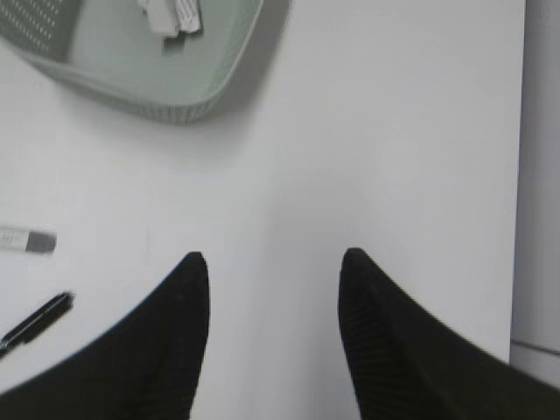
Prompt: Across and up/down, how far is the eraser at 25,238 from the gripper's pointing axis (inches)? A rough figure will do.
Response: Left: 7 inches, down: 3 inches.

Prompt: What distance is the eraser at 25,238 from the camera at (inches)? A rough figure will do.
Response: 12 inches.

